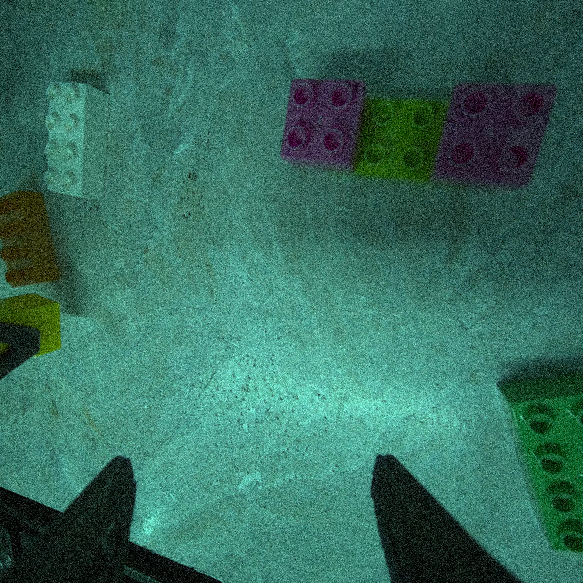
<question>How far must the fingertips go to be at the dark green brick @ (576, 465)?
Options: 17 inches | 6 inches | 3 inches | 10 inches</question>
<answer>6 inches</answer>
